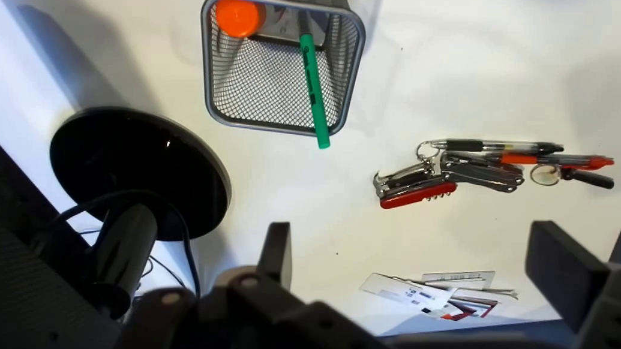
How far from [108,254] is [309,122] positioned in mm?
235

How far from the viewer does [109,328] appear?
0.41m

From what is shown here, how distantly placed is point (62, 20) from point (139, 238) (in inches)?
8.21

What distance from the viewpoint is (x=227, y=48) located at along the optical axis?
1.077ft

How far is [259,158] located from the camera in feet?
1.61

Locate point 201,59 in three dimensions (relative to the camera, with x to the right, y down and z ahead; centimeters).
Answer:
(-9.9, -10.5, 40.8)

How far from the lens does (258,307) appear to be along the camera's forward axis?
0.342 feet

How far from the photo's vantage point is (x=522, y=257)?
23.64 inches

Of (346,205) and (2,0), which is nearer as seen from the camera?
(2,0)

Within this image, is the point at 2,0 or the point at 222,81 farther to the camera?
the point at 2,0

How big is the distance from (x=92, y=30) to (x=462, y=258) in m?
0.52

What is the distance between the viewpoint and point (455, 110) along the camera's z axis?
432 mm

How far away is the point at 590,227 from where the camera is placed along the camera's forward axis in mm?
548

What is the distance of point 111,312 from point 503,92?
42.3 cm

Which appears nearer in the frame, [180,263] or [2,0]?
[2,0]

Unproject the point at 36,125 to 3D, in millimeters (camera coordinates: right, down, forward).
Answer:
(-287, -52, 475)

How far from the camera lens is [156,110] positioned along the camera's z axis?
0.45 m

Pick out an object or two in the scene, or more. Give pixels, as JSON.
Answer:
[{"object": "separate slim green pen", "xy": [315, 88]}]
